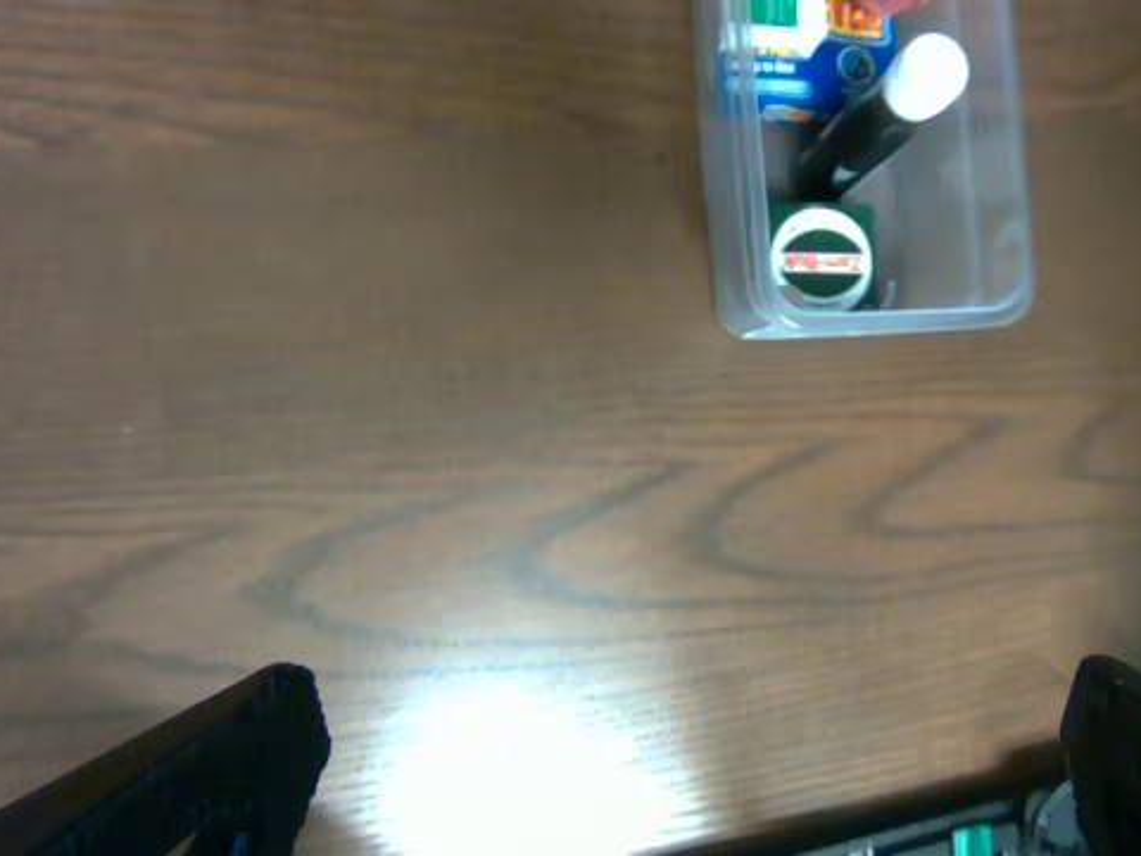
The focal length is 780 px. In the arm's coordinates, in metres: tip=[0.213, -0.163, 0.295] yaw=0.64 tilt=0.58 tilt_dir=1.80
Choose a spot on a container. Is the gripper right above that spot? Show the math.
Container: at (947, 193)
Going straight down, the gripper lands at: (519, 538)
Offset right in the image: about 0.206 m
Offset up in the image: about 0.177 m
Image right, in the arm's axes = (cos(yaw), sin(yaw)) = (cos(0.64), sin(0.64)) = (0.802, 0.597)
Image up, in the arm's axes = (-sin(yaw), cos(yaw)) = (-0.597, 0.802)
Move = offset right * image right + offset up * image up = 0.206 * (0.802, 0.597) + 0.177 * (-0.597, 0.802) = (0.060, 0.265) m
Target = tip + move = (0.213, -0.163) + (0.060, 0.265) = (0.273, 0.102) m
Distance to move = sqrt(0.060^2 + 0.265^2) = 0.272 m
Lined up (within 0.02 m)? 0.272 >= 0.02, so no
